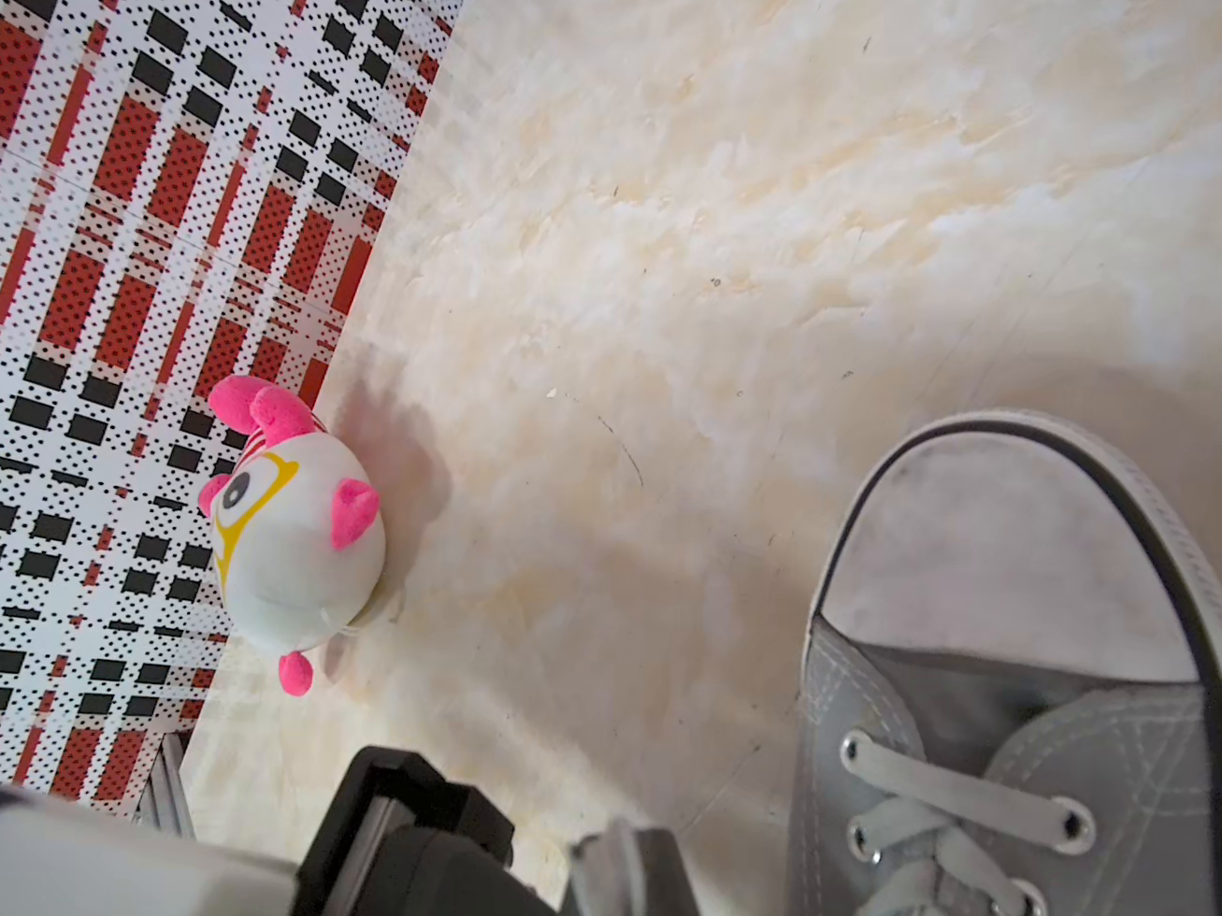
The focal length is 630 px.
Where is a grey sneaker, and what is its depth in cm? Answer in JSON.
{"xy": [1041, 879], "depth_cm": 11.5}
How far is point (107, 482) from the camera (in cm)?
53.1
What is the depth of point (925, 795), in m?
0.126
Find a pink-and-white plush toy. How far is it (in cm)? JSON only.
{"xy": [293, 508], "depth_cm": 34.1}
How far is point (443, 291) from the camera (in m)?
0.428
